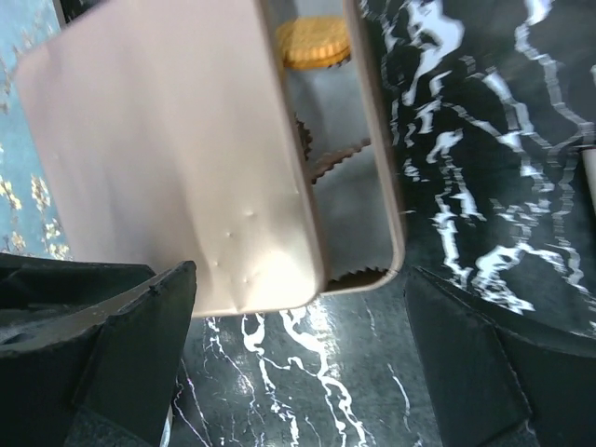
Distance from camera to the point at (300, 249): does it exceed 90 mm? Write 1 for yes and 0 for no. 1
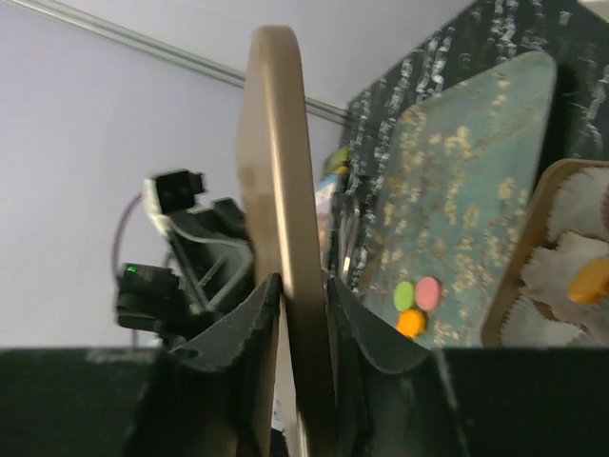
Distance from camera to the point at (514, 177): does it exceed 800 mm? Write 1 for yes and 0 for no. 0
